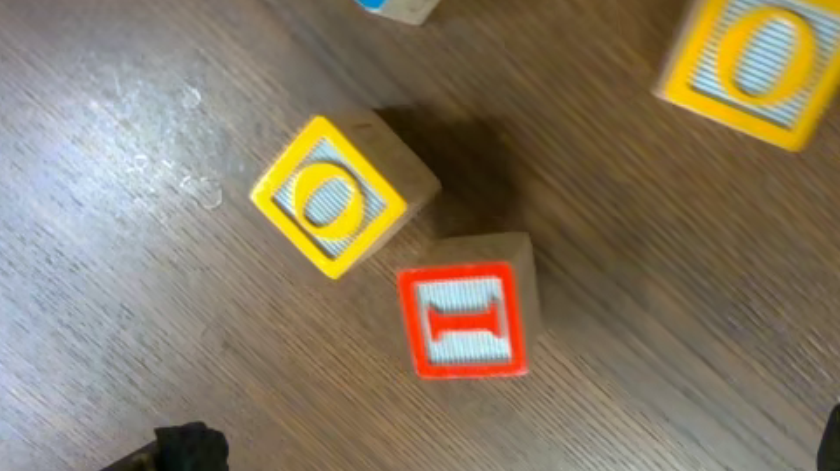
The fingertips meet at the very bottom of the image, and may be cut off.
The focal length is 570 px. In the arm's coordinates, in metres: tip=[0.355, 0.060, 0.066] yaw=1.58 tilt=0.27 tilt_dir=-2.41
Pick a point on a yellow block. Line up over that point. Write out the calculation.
Yellow block: at (774, 32)
Where the gripper would land: (538, 333)
Offset right in the picture ≈ 0.046 m
Offset up in the picture ≈ 0.071 m
Picture right, in the arm's axes = (cos(yaw), sin(yaw)) = (cos(1.58), sin(1.58)) = (-0.009, 1.000)
Picture up, in the arm's axes = (-sin(yaw), cos(yaw)) = (-1.000, -0.009)
Move = offset right × picture right + offset up × picture up = 0.046 × (-0.009, 1.000) + 0.071 × (-1.000, -0.009) = (-0.071, 0.045) m
New position = tip + move = (0.355, 0.060) + (-0.071, 0.045) = (0.284, 0.105) m
Length of the move = √((-0.071)² + 0.045²) = 0.084 m
Lined up to begin with (within 0.02 m)? 0.084 ≥ 0.02, so no
